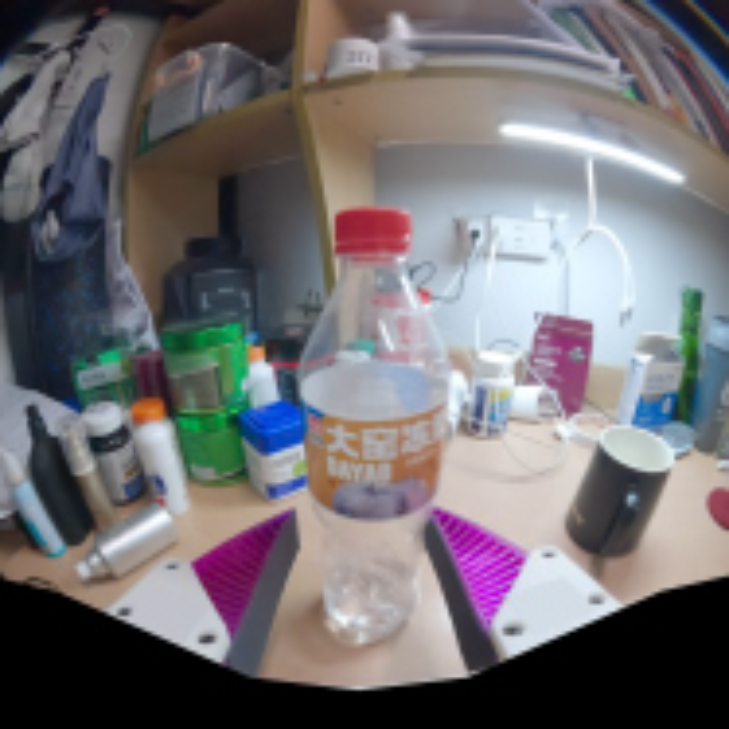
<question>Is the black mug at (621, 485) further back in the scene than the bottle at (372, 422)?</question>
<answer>yes</answer>
